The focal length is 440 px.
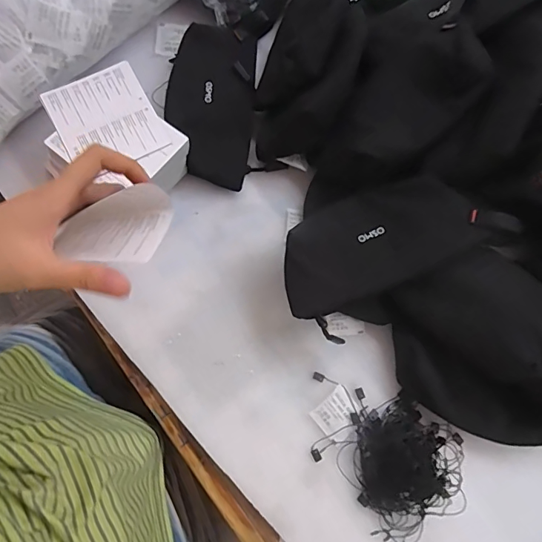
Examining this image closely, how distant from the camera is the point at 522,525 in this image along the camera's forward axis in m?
0.437

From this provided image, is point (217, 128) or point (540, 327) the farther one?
point (217, 128)

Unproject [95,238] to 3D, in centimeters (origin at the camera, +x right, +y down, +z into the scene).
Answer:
(-12.0, -2.2, 29.5)

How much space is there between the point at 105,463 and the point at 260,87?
1.322 feet

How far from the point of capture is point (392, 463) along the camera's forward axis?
1.361 ft

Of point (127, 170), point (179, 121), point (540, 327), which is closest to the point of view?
point (127, 170)

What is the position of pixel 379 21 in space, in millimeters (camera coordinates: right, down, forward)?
(115, -267, 472)

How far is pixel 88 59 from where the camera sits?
0.443 meters

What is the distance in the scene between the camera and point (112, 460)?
365 millimetres

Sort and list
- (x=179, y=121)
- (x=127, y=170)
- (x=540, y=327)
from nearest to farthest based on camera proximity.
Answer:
1. (x=127, y=170)
2. (x=540, y=327)
3. (x=179, y=121)

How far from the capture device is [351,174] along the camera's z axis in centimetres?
44.1

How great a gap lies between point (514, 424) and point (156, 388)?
1.088 ft

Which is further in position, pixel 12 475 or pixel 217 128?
pixel 217 128

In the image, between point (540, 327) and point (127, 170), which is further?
point (540, 327)

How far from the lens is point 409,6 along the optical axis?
484mm

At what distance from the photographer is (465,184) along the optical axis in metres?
0.418

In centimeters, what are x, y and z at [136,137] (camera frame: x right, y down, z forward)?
(-12.9, -12.8, 41.2)

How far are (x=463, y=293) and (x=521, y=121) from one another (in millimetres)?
163

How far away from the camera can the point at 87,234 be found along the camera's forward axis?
0.989ft

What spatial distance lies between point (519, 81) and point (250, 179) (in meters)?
0.269

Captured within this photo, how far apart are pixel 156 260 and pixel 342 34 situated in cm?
29.5

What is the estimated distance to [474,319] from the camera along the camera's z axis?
1.347ft

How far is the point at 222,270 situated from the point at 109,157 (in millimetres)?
202
